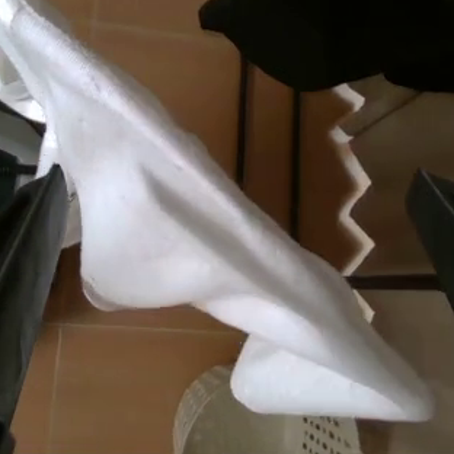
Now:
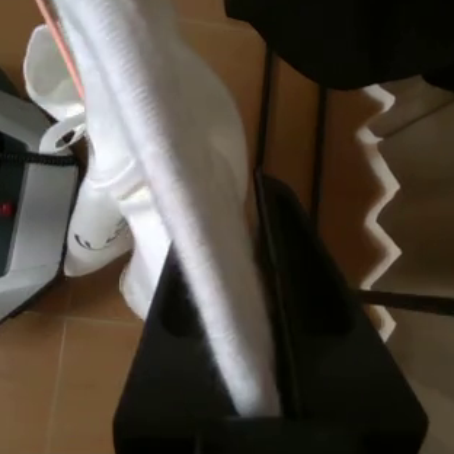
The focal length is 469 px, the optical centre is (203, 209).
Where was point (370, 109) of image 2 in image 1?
[342, 110]
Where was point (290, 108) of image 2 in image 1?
[266, 112]
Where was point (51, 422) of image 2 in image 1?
[50, 427]
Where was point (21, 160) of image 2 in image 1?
[12, 173]
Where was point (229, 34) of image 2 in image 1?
[204, 44]
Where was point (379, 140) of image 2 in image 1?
[350, 138]
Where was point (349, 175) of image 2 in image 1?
[326, 173]
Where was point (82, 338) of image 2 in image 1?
[76, 343]
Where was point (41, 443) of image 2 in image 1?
[41, 448]
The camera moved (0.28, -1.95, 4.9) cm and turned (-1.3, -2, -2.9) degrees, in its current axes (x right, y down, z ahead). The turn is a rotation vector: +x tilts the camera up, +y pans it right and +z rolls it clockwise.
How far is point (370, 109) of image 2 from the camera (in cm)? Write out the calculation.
Match in image 1: (342, 110)
Lens distortion: small
Corrected for the turn = (342, 110) rotated by (1.3, 2, 2.9) degrees = (366, 105)
Parallax in x = 366 − 370 = -4 px, too small to triangulate
Depth ≈ 125.6 cm
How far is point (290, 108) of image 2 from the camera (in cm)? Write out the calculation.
Match in image 1: (266, 112)
Lens distortion: small
Corrected for the turn = (266, 112) rotated by (1.3, 2, 2.9) degrees = (288, 104)
Parallax in y = 104 − 108 = -4 px, too small to triangulate
Depth ≈ 122.1 cm
